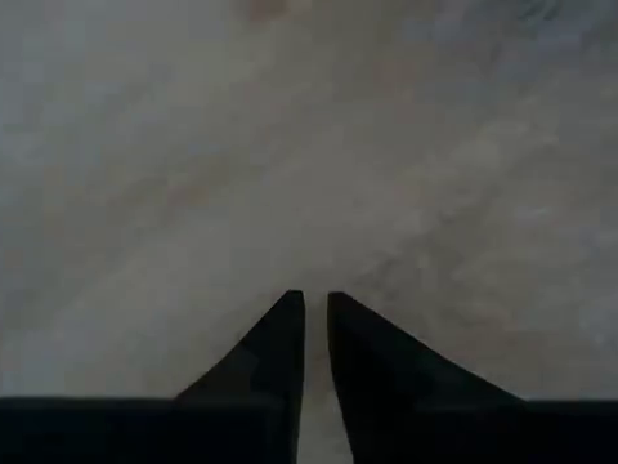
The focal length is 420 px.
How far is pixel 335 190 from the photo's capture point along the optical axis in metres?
0.120

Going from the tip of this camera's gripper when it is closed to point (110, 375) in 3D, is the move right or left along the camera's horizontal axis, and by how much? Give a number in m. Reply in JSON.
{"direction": "left", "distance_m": 0.058}

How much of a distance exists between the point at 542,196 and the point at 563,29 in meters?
0.050

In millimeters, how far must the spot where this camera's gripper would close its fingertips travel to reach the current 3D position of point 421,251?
34

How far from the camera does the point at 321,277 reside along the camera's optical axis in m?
0.116

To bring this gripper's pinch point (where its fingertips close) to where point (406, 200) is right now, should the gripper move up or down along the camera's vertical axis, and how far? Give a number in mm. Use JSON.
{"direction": "up", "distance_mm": 29}

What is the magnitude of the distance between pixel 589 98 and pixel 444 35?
0.141 ft

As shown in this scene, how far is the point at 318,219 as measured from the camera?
119 mm

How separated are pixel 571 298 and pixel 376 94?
76 millimetres

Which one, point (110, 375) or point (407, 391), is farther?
point (110, 375)

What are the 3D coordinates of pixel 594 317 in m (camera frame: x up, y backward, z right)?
(-0.022, -0.113, 0.073)

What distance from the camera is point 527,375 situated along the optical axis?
0.367 ft

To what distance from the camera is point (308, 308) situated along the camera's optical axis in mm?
115

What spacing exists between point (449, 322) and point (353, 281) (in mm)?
27

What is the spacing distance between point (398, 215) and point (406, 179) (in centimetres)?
1.1

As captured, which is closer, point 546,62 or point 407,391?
point 407,391

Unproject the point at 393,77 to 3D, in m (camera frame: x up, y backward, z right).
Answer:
(0.045, -0.124, 0.024)

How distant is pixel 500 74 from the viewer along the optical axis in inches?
4.85

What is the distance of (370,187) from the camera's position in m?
0.120

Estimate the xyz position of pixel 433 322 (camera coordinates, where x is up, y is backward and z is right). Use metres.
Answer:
(-0.024, -0.114, 0.033)

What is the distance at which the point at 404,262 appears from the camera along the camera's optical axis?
0.381 ft

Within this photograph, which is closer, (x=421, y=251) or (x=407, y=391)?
(x=407, y=391)

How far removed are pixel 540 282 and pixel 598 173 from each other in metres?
0.034

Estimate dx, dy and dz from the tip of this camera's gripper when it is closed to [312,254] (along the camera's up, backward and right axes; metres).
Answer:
(0.014, -0.008, 0.000)

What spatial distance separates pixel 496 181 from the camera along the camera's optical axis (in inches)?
4.67
